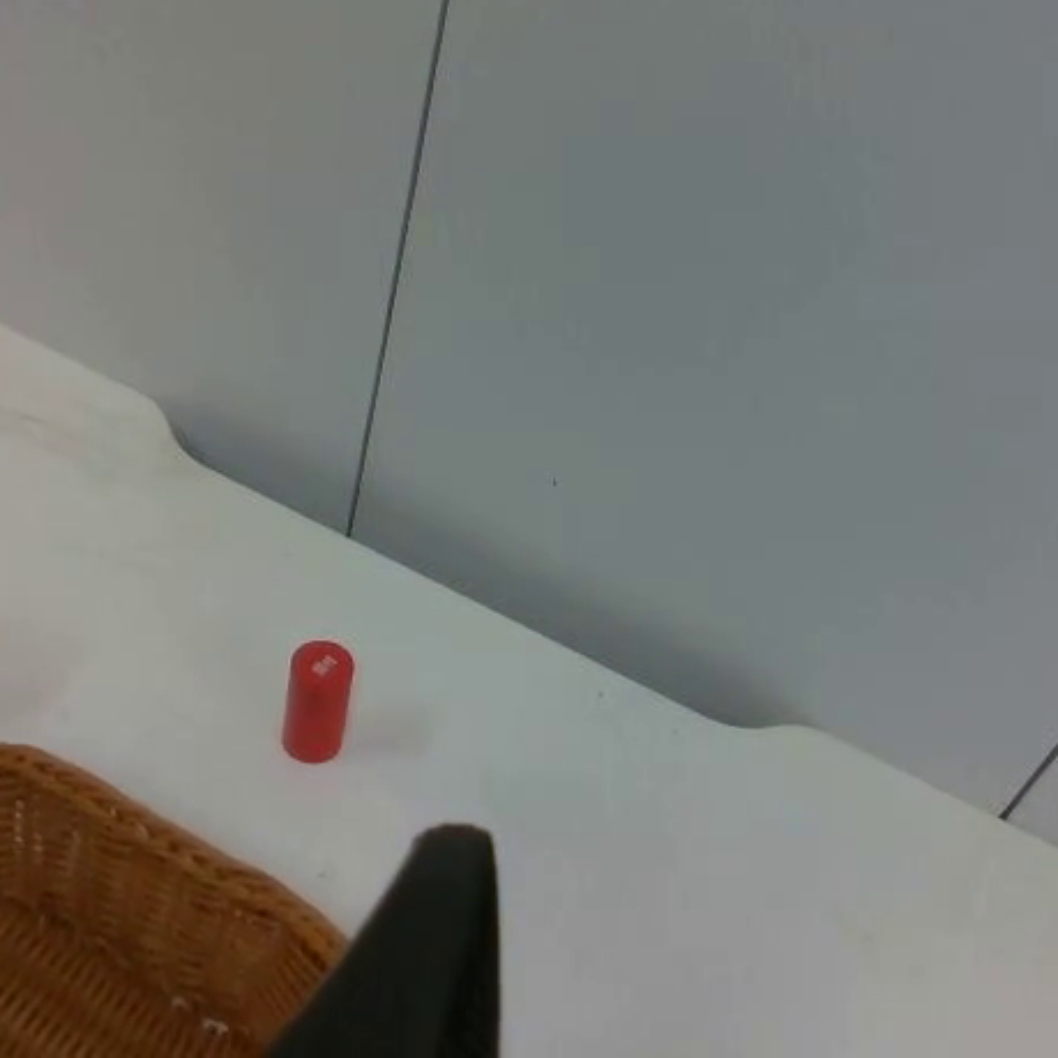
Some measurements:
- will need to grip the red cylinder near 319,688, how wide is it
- 0.03 m
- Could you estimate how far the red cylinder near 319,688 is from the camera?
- 0.64 m
